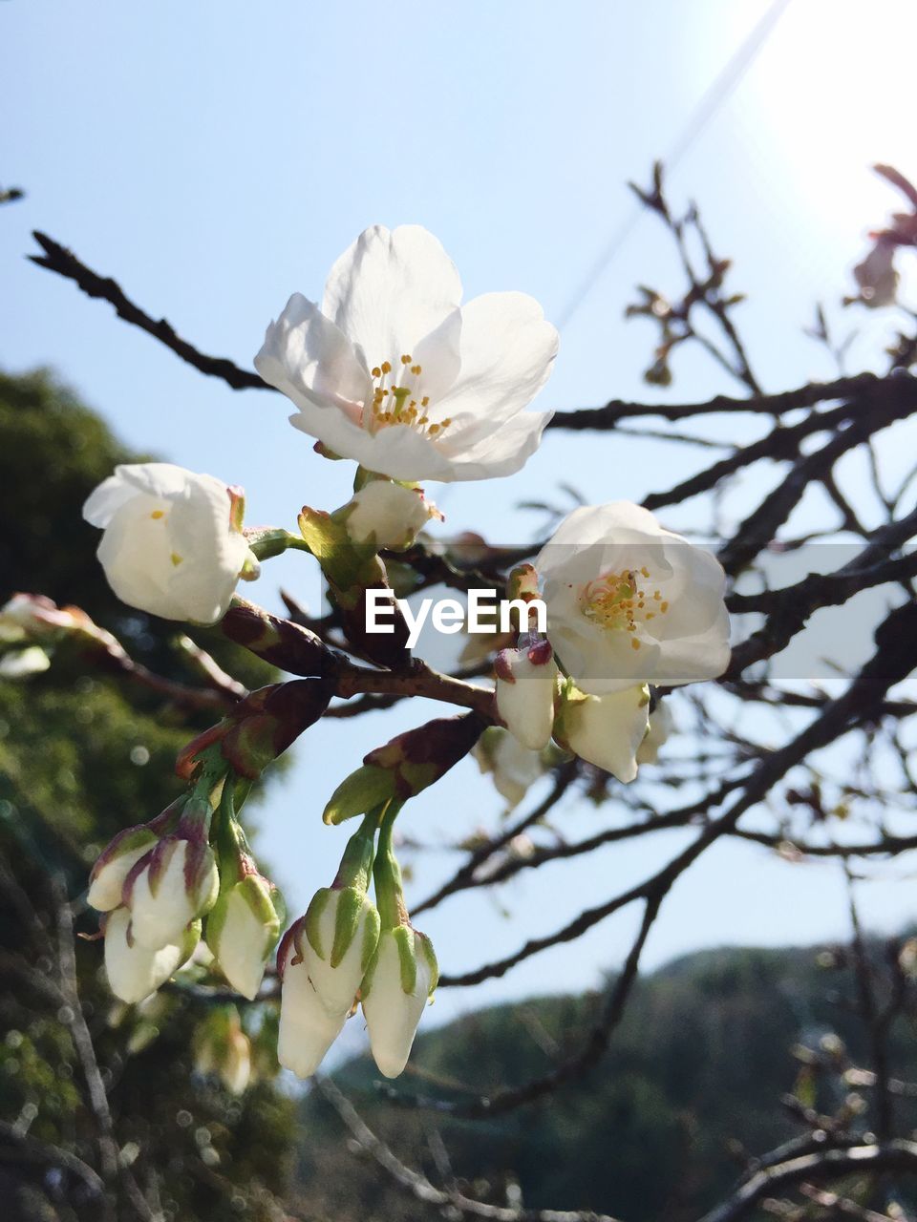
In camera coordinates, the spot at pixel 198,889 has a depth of 126 mm.
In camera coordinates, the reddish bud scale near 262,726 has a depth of 132 mm.
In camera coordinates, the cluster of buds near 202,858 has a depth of 127 mm.
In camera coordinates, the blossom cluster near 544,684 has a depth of 130 mm.
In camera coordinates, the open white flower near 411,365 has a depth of 157 mm.
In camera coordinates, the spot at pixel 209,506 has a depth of 126 mm.
